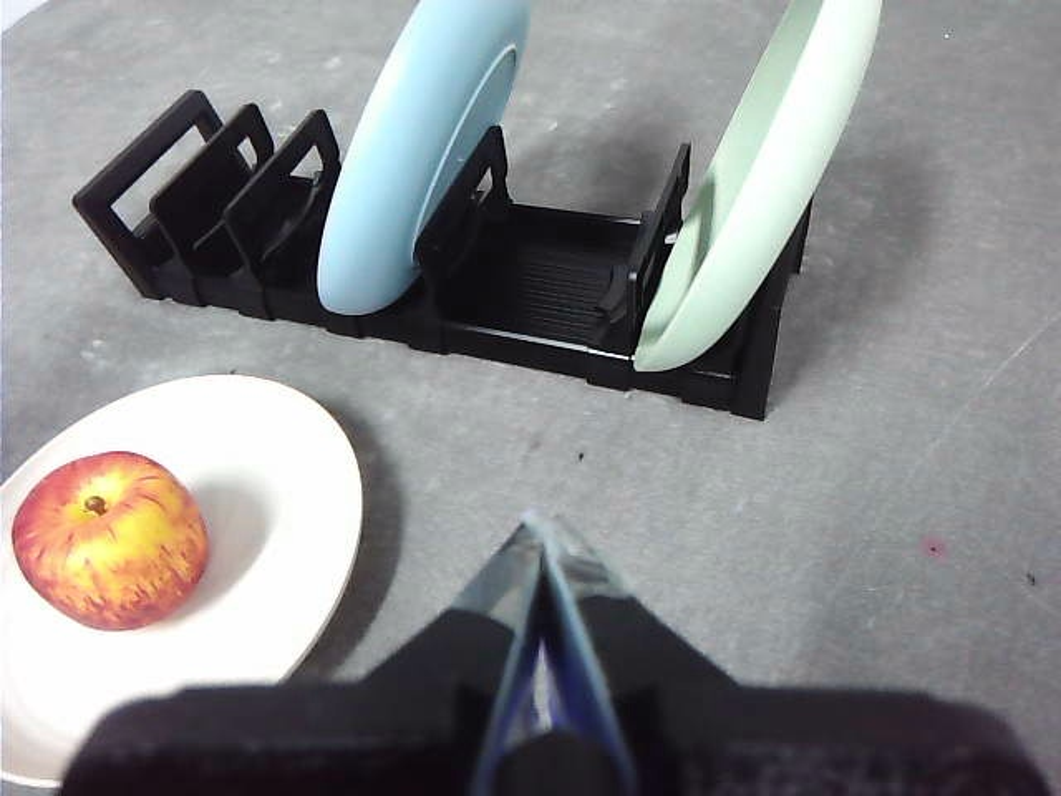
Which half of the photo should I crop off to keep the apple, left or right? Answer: right
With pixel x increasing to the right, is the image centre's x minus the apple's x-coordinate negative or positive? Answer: positive
